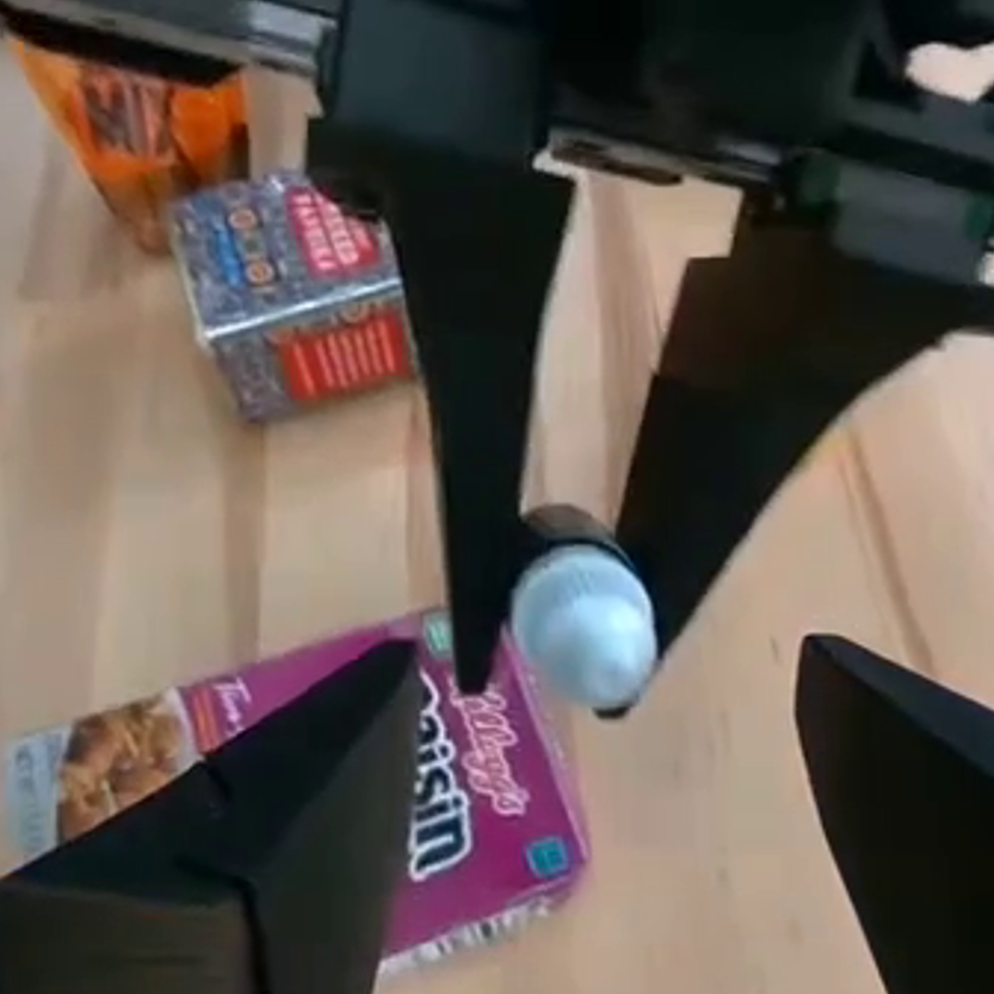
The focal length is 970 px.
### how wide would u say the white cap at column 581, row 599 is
17 millimeters

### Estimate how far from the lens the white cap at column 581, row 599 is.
116 millimeters

